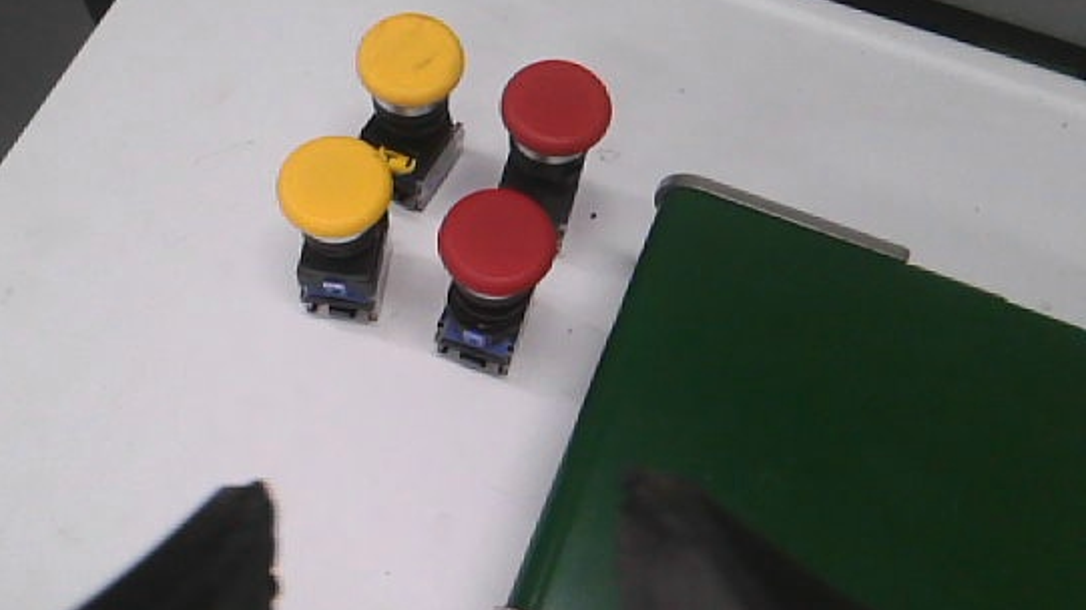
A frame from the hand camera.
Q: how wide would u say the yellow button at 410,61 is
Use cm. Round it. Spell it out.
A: Four centimetres
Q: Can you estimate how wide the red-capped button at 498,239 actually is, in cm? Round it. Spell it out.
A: Four centimetres
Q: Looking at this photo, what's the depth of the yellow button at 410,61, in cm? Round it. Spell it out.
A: Thirty-five centimetres
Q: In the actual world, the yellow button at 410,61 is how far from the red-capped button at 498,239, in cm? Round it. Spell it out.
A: Eight centimetres
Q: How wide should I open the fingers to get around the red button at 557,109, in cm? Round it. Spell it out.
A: Four centimetres
